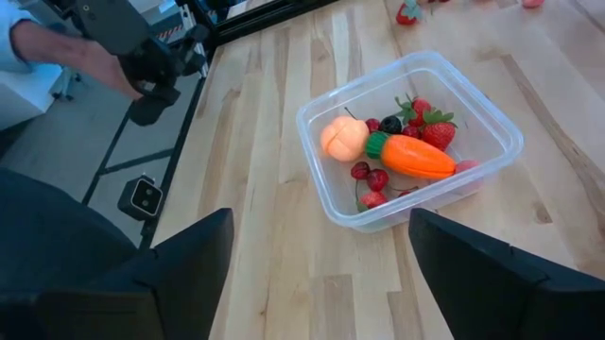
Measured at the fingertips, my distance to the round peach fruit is 236 mm.
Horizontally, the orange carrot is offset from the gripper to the right.
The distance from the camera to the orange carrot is 298 mm.
